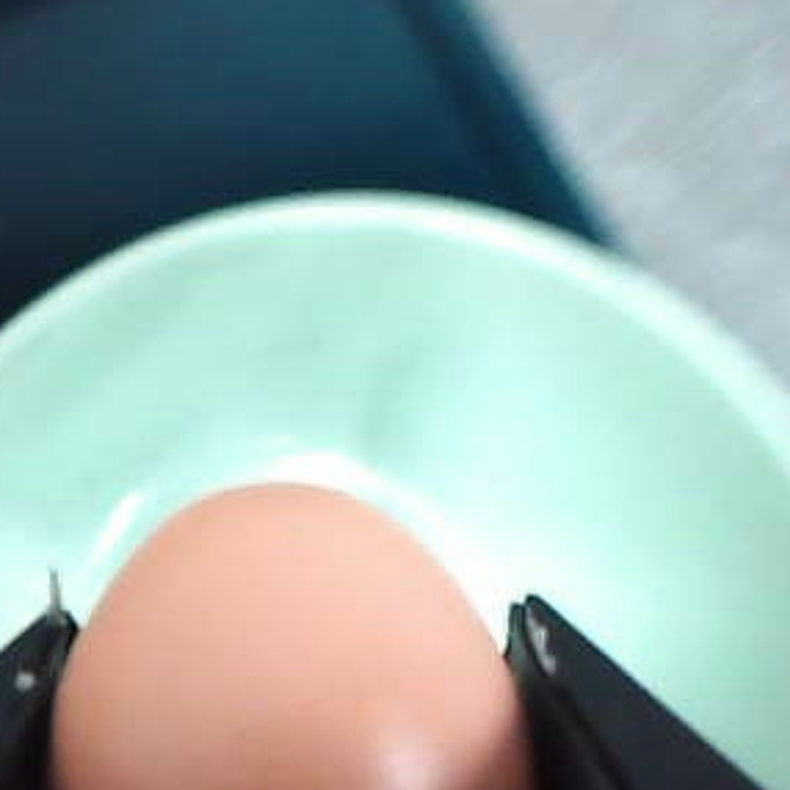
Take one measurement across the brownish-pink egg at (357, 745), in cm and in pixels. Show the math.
Real size ≈ 3.8 cm
Endpoints: (53, 745), (526, 745)
Size in the image = 526 − 53 = 473 px
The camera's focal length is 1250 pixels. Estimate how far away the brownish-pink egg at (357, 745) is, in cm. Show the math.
Depth = focal length × real size ÷ size in the image = 1250 × 3.8 ÷ 473 = 10.0 cm
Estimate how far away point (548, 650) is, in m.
0.115
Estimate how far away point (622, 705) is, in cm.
10.3
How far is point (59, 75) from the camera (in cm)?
22.4
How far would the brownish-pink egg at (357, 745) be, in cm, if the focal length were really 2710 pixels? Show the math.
Depth = focal length × real size ÷ size in the image = 2710 × 3.8 ÷ 473 = 21.8 cm
